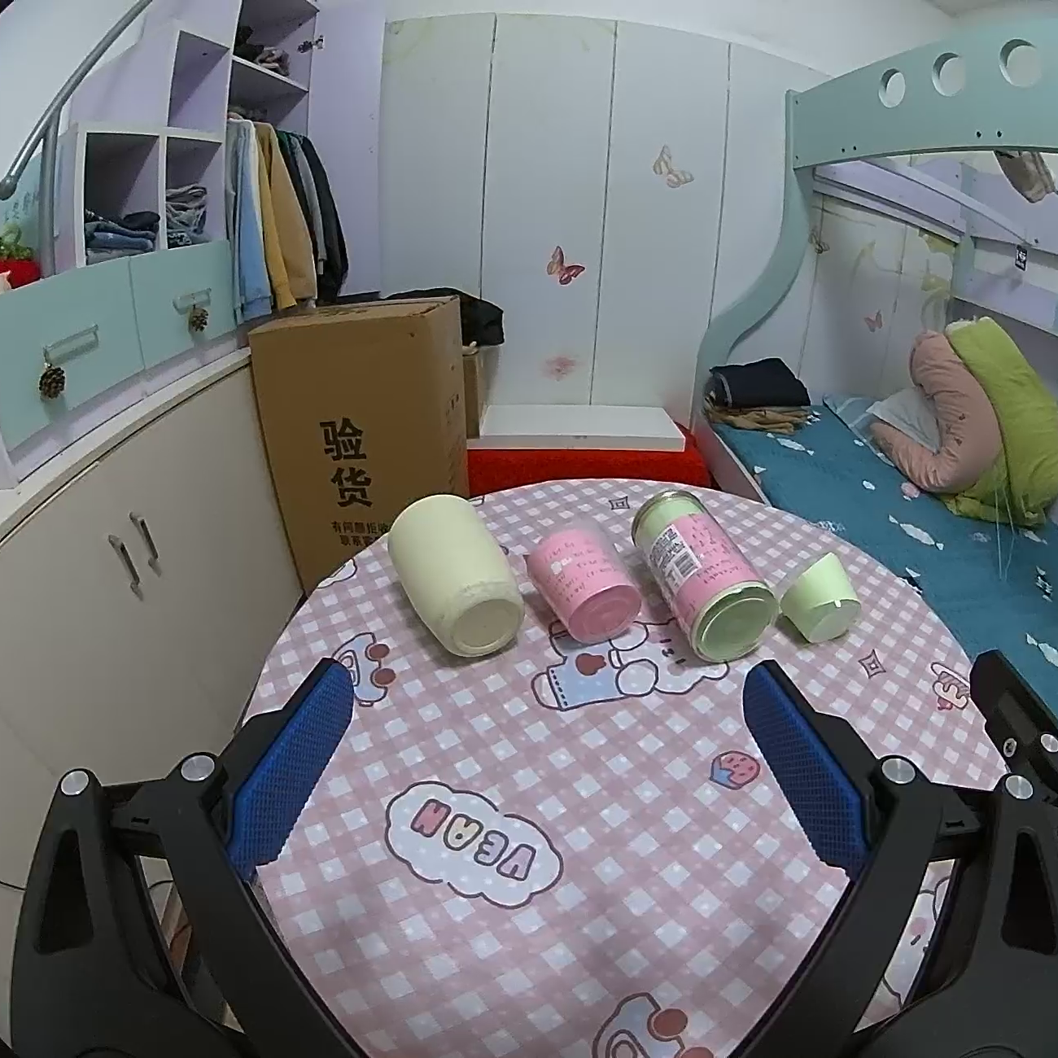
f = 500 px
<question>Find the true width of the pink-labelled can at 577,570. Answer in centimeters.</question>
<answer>5.9cm</answer>
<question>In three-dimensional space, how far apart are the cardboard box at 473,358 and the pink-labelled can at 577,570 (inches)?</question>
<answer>About 46.0in, straight-line.</answer>
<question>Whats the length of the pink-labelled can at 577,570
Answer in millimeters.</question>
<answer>Estimated 87mm.</answer>
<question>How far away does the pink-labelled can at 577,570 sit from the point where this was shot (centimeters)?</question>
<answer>It's roughly 33.9cm from the lens.</answer>
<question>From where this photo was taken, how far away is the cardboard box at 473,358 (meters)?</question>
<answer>Around 1.366m.</answer>
